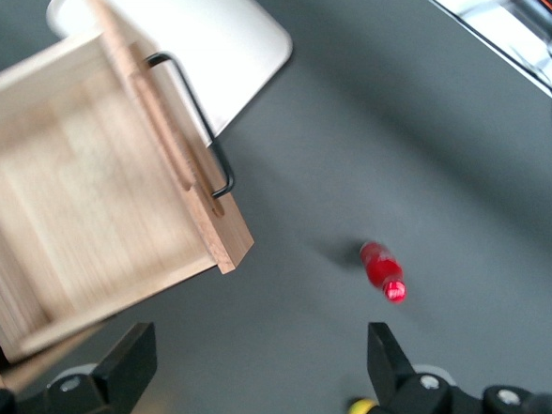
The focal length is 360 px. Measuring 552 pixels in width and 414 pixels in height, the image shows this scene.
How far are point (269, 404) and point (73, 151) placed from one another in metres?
0.581

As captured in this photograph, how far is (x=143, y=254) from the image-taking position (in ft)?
1.541

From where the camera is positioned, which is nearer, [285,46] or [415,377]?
[415,377]

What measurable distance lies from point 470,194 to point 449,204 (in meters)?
0.039

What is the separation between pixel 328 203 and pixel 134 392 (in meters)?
0.549

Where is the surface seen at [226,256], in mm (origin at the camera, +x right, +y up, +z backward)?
(-49, -50, -364)

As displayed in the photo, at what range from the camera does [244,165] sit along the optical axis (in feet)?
2.149

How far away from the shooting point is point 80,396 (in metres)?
0.094

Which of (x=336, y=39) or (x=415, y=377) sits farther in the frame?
(x=336, y=39)

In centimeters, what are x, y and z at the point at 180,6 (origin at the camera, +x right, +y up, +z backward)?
(-16.6, 35.2, -62.7)

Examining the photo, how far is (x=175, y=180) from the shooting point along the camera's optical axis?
36.3cm

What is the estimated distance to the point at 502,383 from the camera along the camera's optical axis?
2.166 feet

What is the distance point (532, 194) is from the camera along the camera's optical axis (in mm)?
611

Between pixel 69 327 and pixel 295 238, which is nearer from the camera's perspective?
pixel 69 327

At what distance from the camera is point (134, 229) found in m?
0.468

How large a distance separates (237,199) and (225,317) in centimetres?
23.2

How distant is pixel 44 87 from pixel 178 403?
0.628 metres

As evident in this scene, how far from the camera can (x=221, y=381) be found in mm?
720

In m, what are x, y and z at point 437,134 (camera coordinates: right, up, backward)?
(0.278, 0.124, -0.614)

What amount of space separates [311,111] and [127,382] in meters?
0.571

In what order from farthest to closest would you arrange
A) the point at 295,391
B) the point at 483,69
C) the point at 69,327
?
the point at 295,391, the point at 483,69, the point at 69,327

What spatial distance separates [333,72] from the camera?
618 millimetres

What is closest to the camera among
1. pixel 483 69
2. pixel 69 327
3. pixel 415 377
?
pixel 415 377
